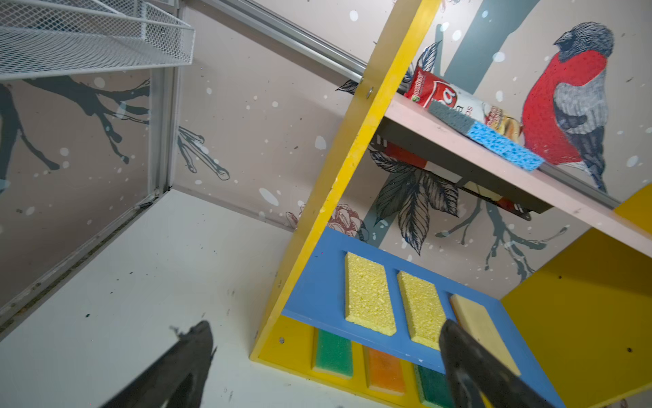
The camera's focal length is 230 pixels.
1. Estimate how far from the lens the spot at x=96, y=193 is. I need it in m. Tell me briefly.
Around 0.436 m.
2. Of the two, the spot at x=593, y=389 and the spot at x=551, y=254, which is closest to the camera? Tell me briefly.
Pretty sure it's the spot at x=593, y=389.
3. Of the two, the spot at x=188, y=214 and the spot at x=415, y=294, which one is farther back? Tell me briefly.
I'd go with the spot at x=188, y=214.
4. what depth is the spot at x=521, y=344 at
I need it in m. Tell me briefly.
Roughly 0.446 m.
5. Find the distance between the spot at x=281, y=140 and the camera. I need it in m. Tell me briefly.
0.570 m or so.
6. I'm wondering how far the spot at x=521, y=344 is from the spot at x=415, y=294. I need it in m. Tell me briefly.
Roughly 0.249 m.
